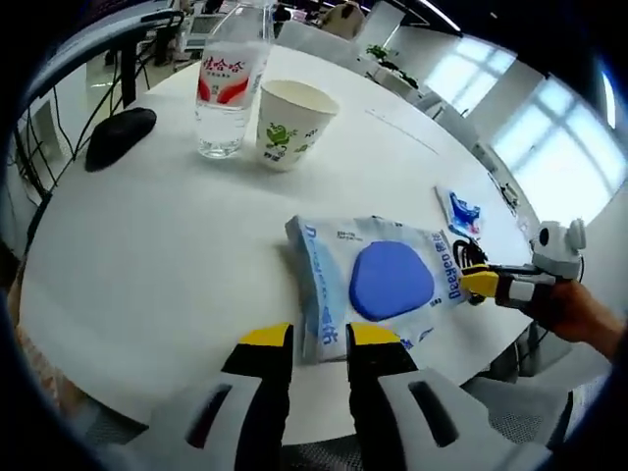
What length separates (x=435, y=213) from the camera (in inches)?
12.06

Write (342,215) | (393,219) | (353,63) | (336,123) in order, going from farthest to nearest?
(353,63) → (336,123) → (393,219) → (342,215)

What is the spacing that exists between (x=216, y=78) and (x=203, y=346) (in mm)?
188

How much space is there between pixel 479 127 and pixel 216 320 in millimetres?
3509

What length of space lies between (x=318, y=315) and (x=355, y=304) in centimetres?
3.9

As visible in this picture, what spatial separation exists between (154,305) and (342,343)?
0.436 ft

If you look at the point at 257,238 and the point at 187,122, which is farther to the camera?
the point at 187,122

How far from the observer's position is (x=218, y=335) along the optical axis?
11.1 centimetres

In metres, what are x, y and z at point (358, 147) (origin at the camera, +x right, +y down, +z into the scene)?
(0.062, -0.138, 0.306)

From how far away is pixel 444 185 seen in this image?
0.400 meters

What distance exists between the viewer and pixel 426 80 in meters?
2.913

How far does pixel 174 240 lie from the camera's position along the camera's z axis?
12.7 cm

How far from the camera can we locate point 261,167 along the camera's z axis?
199 mm

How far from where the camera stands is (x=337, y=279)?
158 millimetres

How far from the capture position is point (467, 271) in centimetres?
21.4

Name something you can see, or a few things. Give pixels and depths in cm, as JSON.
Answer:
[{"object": "bottle", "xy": [228, 83], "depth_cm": 11.4}, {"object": "white bench", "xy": [147, 265], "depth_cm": 10.9}, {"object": "blue wipes pack", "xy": [378, 280], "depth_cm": 17.2}]

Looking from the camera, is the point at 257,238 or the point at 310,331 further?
the point at 257,238

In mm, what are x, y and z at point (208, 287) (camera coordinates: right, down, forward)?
(-76, 37, 123)
